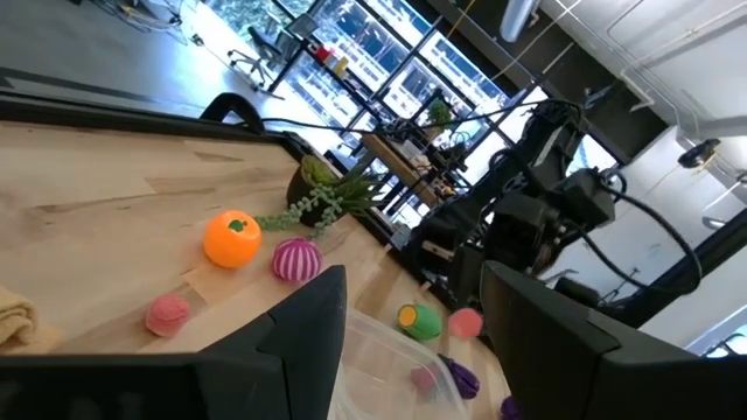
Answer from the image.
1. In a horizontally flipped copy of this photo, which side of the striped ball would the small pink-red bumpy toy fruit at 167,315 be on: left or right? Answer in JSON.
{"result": "right"}
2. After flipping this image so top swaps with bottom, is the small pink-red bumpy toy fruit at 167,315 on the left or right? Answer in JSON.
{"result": "left"}
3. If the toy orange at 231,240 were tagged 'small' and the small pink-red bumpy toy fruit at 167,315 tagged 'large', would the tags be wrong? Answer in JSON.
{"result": "yes"}
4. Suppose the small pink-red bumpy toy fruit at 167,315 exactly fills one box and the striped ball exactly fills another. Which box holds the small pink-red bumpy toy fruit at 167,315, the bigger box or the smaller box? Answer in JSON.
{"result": "the smaller box"}
